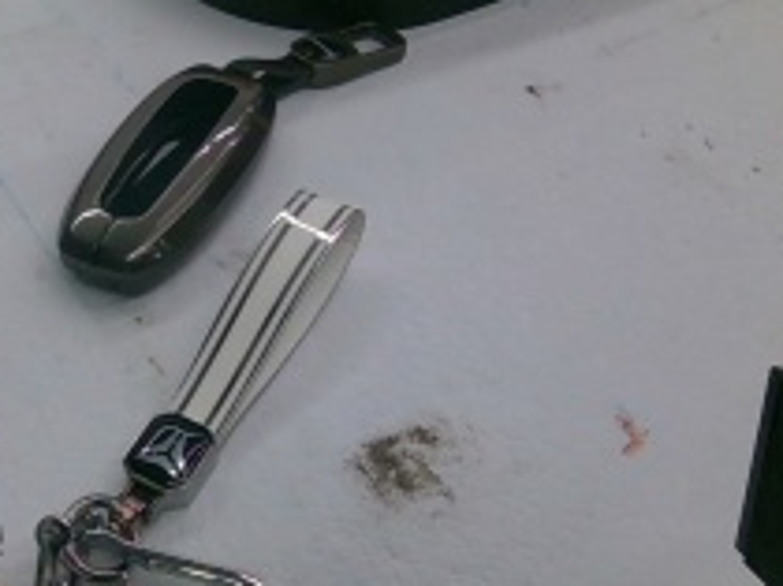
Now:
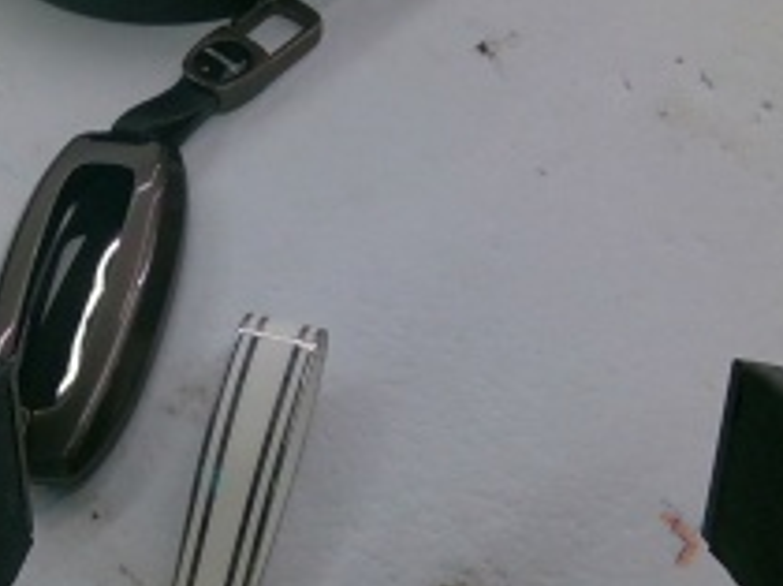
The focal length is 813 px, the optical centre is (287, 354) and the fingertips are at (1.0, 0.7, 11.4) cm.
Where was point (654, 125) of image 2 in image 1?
[661, 163]
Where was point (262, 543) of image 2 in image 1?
[269, 357]
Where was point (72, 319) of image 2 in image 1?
[158, 189]
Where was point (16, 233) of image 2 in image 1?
[124, 122]
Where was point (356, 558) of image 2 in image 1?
[349, 391]
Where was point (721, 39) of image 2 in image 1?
[726, 121]
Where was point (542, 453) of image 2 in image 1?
[523, 354]
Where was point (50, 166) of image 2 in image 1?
[166, 80]
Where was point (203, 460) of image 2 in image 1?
[234, 291]
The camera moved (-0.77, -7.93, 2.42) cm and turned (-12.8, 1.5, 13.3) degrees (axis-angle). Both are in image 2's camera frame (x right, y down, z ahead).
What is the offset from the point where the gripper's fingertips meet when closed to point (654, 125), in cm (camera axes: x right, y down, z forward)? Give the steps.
In image 1: (661, 163)
Lens distortion: small
Without the rotation = (661, 163) rotated by (12.8, -1.5, -13.3) degrees = (589, -127)
Shift in y = -127 - 125 = -252 px
Pixels from centre = -127 - 354 = -481 px
Depth = (focal length * move down - pixels from centre * move ahead) / shift = (813 * (-7.93) - (-481) * 2.42) / (-252) = (-6447.09 - (-1164.02)) / (-252) = -5283.07 / (-252) = 21.0 cm
Right of the camera = (x - centre x) * depth / focal length = (654 - 287) * 21.0 / 813 = 9.5 cm
Down from the camera = (y - centre y) * depth / focal length = (125 - 354) * 21.0 / 813 = -5.9 cm
From the fingertips = (right, down, depth) - fingertips = (9.5, -5.9, 21.0) - (1.0, 0.7, 11.4) = (8.5, -6.6, 9.6) cm
Between the fingers? no
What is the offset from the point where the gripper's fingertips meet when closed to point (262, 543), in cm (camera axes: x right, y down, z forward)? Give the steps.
In image 1: (269, 357)
Lens distortion: small
Without the rotation = (269, 357) rotated by (12.8, -1.5, -13.3) degrees = (227, 181)
Shift in y = 181 - 543 = -362 px
Pixels from centre = 181 - 354 = -173 px
Depth = (focal length * move down - pixels from centre * move ahead) / shift = (813 * (-7.93) - (-173) * 2.42) / (-362) = (-6447.09 - (-418.66)) / (-362) = -6028.43 / (-362) = 16.7 cm
Right of the camera = (x - centre x) * depth / focal length = (262 - 287) * 16.7 / 813 = -0.5 cm
Down from the camera = (y - centre y) * depth / focal length = (543 - 354) * 16.7 / 813 = 3.9 cm
From the fingertips = (right, down, depth) - fingertips = (-0.5, 3.9, 16.7) - (1.0, 0.7, 11.4) = (-1.5, 3.2, 5.3) cm
Between the fingers? no
